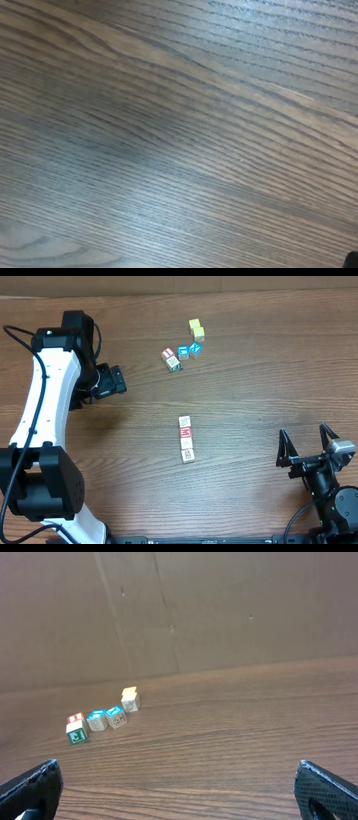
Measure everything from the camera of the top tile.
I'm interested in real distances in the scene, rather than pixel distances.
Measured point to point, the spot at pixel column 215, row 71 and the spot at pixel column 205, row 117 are 3.0 centimetres apart.
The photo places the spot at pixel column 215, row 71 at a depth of 21.0 centimetres.
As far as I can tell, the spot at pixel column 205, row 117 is 22.1 centimetres from the camera.
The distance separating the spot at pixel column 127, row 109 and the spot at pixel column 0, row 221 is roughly 13.1 centimetres.
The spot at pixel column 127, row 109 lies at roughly 21.6 centimetres from the camera.
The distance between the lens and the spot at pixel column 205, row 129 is 22.4 centimetres.
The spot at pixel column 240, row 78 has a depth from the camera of 21.3 centimetres.
